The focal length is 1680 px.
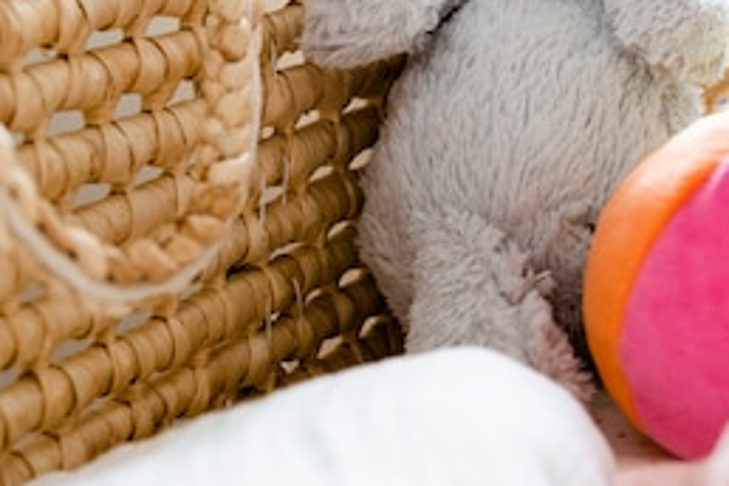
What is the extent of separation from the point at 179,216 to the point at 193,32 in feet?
0.26

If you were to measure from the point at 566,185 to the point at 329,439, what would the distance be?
0.87 ft

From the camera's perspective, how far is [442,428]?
57 cm

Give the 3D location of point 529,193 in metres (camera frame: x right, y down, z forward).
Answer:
(0.08, -0.02, 0.79)

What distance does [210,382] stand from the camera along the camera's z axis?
29.7 inches

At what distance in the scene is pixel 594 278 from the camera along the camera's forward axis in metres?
0.72

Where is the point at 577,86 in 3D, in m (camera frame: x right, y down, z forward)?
(0.10, -0.07, 0.79)

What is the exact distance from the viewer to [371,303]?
0.88 metres

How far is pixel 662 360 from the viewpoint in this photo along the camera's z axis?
27.0 inches

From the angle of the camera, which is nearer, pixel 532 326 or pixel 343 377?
pixel 343 377

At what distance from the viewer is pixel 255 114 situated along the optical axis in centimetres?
70

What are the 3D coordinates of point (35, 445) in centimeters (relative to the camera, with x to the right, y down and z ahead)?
(-13, 8, 66)

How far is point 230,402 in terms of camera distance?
0.77 m

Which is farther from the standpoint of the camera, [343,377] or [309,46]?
[309,46]

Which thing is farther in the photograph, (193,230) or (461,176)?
(461,176)

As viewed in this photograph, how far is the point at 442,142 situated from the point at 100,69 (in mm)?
197

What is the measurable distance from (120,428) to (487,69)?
0.81 feet

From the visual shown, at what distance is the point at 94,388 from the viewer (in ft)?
2.23

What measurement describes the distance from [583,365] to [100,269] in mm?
297

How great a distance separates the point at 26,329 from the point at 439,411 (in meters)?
0.17

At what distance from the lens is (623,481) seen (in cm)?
62
